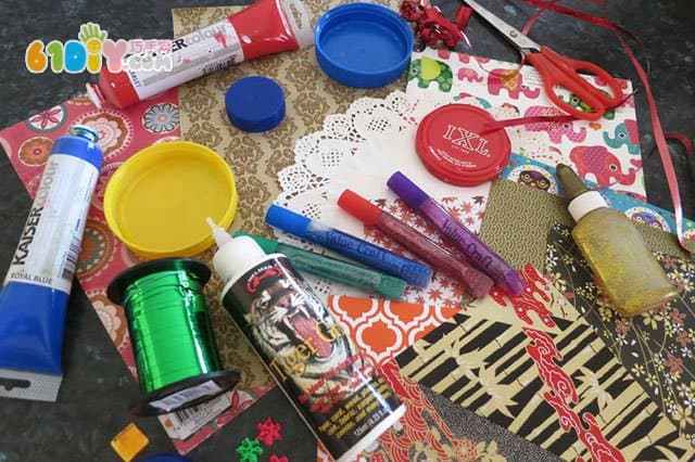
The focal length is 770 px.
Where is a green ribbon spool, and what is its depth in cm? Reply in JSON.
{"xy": [171, 334], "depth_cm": 38.9}
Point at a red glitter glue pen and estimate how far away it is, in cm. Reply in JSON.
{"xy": [416, 243], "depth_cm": 45.3}
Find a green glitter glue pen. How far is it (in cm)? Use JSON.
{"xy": [333, 268], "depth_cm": 44.5}
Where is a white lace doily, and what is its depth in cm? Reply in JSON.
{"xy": [367, 174], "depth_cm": 48.4}
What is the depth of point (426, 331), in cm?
44.4
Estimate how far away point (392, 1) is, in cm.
53.9
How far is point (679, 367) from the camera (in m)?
0.44
